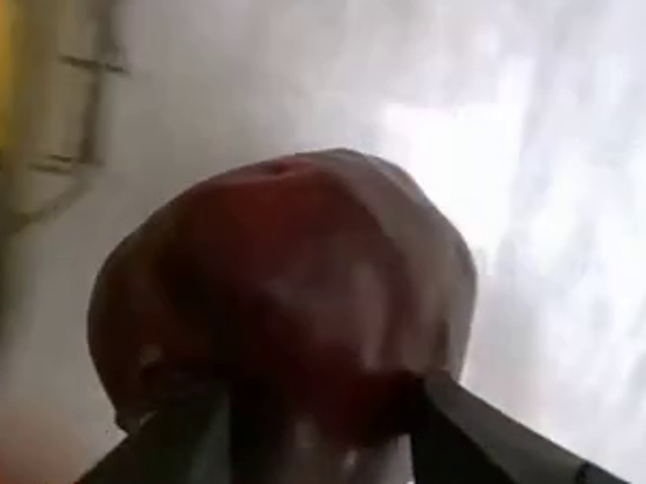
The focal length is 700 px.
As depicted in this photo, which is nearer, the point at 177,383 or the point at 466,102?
the point at 177,383

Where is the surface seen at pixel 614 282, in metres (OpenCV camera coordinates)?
(0.076, 0.011, 0.193)

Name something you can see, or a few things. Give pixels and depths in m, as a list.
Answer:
- plum [287,328]: 0.094 m

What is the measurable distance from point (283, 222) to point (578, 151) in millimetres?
118

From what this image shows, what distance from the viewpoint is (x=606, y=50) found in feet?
0.625

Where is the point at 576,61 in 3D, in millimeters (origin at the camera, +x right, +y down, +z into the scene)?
(64, -46, 190)

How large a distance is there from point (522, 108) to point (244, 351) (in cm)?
12.3

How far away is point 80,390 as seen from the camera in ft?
0.602

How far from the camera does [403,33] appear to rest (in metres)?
0.187

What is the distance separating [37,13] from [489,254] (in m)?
0.125

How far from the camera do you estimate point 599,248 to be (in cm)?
19.2

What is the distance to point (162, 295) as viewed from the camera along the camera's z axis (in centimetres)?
10.1

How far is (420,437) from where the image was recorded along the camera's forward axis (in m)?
0.096

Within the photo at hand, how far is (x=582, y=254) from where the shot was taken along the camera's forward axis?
19.2cm

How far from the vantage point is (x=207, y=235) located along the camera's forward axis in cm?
9.9

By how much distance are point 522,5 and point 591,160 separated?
0.044 m

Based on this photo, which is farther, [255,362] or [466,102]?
[466,102]
